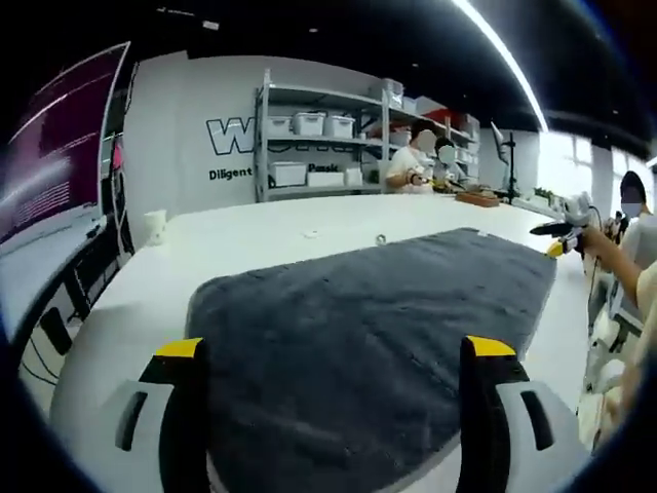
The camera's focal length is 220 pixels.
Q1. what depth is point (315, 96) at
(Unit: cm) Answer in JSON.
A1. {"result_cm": 206.8}

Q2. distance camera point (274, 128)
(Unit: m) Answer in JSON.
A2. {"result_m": 2.005}

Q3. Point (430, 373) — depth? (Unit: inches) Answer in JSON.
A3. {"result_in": 5.7}

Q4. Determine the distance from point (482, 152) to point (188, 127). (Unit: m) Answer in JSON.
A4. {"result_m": 6.654}

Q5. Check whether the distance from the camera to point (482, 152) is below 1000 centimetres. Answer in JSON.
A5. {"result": true}

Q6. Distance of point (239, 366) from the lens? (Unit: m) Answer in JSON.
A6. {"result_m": 0.147}

